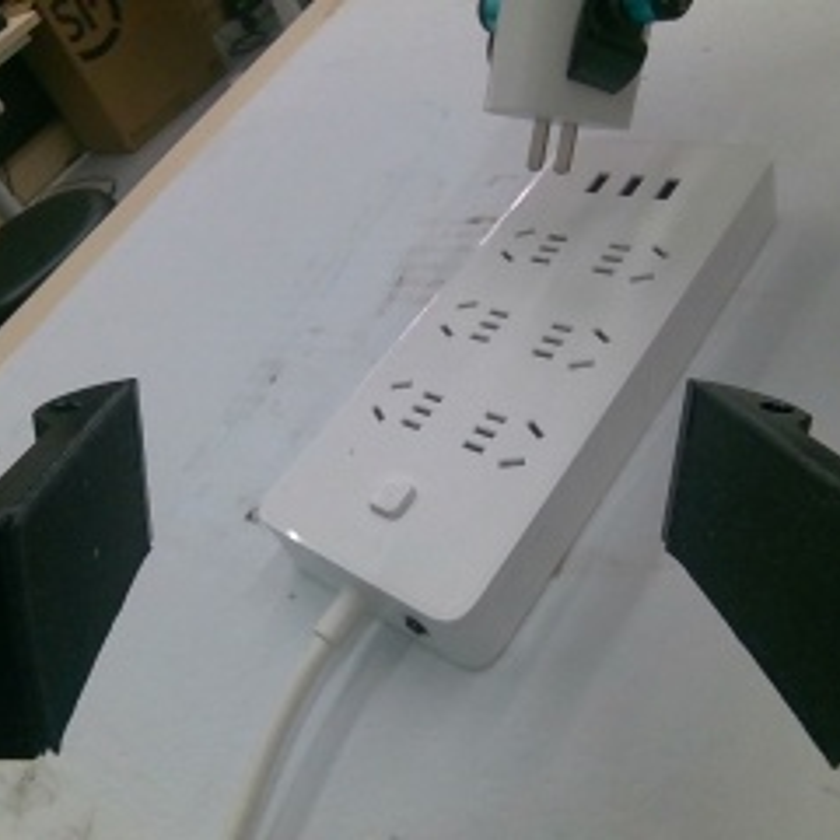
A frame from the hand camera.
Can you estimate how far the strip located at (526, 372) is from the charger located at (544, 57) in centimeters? 9.5
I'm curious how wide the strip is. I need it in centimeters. 9.1
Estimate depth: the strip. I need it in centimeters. 24.8
